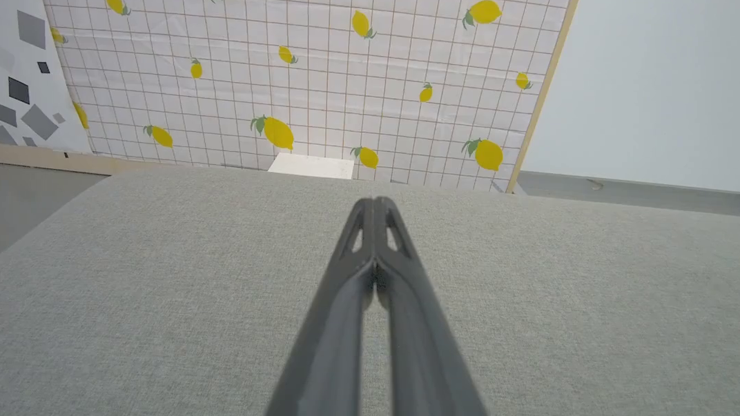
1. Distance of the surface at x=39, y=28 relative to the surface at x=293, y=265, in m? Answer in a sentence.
The vector from the surface at x=293, y=265 to the surface at x=39, y=28 has a length of 1.063 meters.
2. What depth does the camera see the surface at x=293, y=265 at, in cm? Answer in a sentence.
The z-distance from the camera to the surface at x=293, y=265 is 30.8 centimeters.
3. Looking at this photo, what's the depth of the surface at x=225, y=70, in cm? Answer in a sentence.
The surface at x=225, y=70 has a depth from the camera of 85.3 centimeters.
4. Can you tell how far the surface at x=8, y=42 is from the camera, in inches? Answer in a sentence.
Along the camera's viewing axis, the surface at x=8, y=42 is 31.9 inches out.
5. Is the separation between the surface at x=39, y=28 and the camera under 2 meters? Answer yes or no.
yes
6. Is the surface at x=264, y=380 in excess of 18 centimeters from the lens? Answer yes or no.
yes
